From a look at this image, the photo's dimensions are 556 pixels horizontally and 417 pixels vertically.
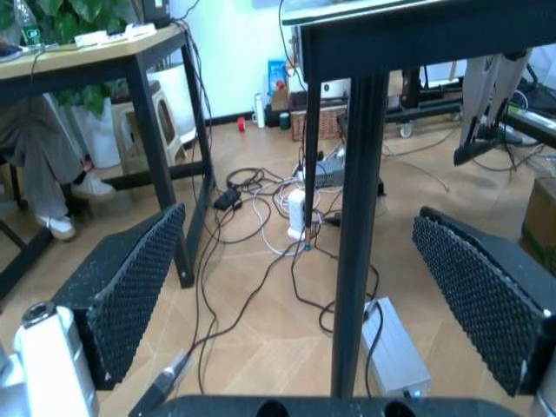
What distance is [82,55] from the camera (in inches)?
33.01

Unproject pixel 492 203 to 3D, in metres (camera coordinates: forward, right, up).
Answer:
(1.355, 1.040, 0.019)

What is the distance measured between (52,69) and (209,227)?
0.837 metres

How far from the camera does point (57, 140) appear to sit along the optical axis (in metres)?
1.445

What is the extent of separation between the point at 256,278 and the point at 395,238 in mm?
636

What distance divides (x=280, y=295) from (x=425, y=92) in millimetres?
1738

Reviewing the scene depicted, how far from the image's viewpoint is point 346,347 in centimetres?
45.1

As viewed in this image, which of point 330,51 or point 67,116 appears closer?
point 330,51

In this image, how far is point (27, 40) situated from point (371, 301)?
1.549 m

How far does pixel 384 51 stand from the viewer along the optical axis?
0.874 ft

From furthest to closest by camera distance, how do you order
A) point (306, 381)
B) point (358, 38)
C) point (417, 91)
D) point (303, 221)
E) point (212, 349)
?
point (417, 91) → point (303, 221) → point (212, 349) → point (306, 381) → point (358, 38)

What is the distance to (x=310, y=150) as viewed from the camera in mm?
1059

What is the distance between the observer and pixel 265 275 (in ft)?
3.951

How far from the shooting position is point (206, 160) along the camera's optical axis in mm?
1753

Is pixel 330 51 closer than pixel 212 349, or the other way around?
pixel 330 51

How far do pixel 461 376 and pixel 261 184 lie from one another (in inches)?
49.48

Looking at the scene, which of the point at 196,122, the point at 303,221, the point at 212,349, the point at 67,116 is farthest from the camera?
the point at 67,116

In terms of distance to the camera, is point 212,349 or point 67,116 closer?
point 212,349

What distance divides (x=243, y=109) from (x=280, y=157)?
860 mm

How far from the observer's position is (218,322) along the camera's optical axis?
1060 mm

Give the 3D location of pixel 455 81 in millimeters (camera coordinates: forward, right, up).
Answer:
(2252, 1435, 768)

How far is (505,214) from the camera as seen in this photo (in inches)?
50.97

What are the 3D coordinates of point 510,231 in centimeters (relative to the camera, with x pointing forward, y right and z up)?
(120.8, 100.6, -7.3)
